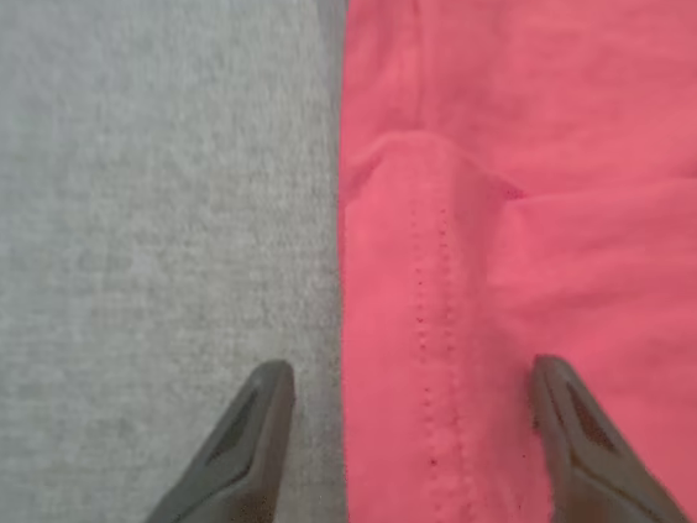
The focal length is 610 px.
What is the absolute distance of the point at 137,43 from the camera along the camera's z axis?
149mm

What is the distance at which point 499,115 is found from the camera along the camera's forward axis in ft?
0.475

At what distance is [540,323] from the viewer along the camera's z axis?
0.368 feet

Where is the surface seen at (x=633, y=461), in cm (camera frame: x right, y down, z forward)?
(3.9, 2.7, 7.7)

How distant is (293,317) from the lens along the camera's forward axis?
4.61 inches

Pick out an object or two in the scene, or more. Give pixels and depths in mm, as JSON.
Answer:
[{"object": "corner hem", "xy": [419, 472], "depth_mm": 90}]

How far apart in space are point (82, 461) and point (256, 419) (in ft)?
0.110

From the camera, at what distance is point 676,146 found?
0.142 metres

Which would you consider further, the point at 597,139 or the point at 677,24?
the point at 677,24

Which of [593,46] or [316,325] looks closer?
[316,325]

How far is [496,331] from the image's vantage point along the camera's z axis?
4.25 inches

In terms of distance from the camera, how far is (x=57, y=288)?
11.4 cm

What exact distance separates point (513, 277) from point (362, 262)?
1.21 inches

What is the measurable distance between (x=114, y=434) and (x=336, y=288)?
0.048 meters

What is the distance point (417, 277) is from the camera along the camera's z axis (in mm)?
104

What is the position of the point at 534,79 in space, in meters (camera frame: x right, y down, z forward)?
(0.048, -0.046, 0.155)

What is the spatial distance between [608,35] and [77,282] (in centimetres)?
15.1

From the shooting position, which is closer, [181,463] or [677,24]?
[181,463]
